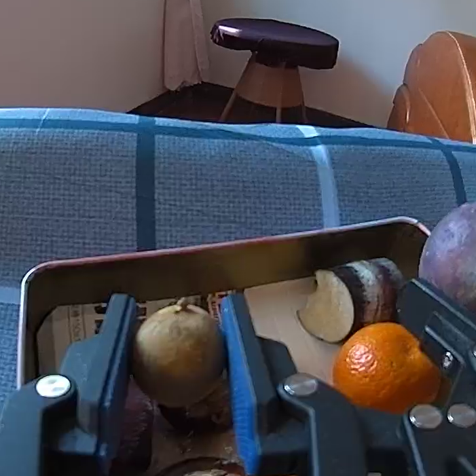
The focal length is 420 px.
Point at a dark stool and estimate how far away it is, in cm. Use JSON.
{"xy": [278, 45], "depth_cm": 166.1}
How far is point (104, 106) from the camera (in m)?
1.910
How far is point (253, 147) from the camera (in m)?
0.239
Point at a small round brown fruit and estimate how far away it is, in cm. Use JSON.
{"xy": [180, 355], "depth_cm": 9.7}
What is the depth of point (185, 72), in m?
2.266
